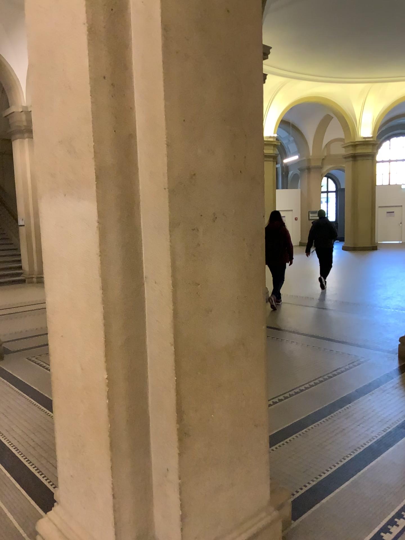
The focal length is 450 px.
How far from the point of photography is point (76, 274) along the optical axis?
1783 mm

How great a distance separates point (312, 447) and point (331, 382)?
1.26m

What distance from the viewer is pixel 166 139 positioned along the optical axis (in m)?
1.61

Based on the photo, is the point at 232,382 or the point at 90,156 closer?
the point at 90,156

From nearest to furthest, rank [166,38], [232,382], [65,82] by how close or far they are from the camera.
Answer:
[166,38]
[65,82]
[232,382]

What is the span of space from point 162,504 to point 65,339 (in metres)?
0.77

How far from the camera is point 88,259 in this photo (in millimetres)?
1720

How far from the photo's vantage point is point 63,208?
5.96 ft

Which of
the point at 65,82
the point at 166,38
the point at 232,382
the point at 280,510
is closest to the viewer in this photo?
the point at 166,38

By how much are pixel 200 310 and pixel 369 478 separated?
180 cm

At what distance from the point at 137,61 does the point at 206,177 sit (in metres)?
0.49

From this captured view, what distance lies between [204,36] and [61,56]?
21.6 inches

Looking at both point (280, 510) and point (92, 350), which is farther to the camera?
point (280, 510)

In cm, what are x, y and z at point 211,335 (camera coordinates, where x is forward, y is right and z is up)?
(181, 4, -29)

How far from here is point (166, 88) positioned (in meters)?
1.58

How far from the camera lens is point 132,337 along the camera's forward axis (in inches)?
71.2

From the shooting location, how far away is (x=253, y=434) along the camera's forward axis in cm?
200

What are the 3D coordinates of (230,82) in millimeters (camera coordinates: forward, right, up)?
(1801, 114, 730)

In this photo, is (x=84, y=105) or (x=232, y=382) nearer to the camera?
(x=84, y=105)

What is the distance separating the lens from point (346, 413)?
3615mm

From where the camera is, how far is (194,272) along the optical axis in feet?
5.69

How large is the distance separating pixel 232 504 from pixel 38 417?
2316 millimetres

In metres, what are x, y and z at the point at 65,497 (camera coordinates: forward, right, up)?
(2.09, -0.63, -1.09)
